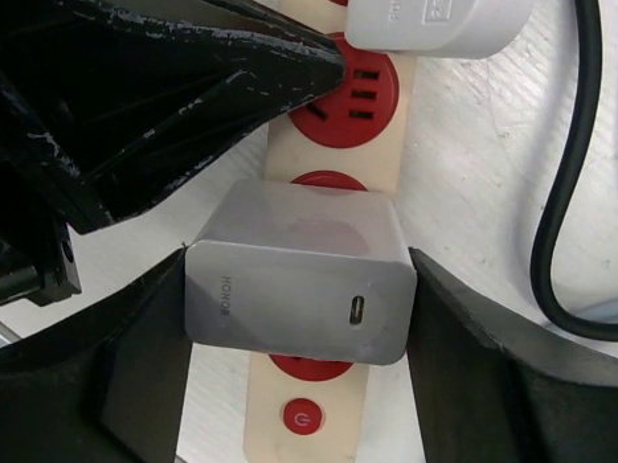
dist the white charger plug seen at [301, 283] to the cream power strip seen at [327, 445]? 110 mm
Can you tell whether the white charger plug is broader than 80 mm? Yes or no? no
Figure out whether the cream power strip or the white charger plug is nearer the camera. the white charger plug
